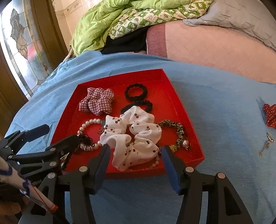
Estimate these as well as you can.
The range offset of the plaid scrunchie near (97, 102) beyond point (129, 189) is 9 cm.
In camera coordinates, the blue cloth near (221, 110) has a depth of 20 cm.
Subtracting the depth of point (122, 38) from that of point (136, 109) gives -31 cm.
